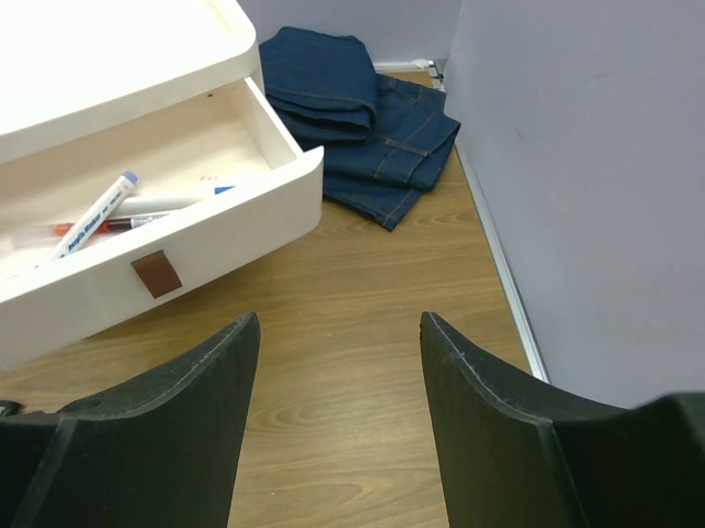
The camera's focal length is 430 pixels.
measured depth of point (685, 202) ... 329 mm.
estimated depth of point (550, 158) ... 486 mm.
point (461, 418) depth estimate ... 92 mm.
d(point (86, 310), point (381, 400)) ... 280 mm.
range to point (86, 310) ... 276 mm.
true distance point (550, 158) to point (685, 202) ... 176 mm.
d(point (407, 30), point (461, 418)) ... 720 mm.
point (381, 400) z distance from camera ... 439 mm.
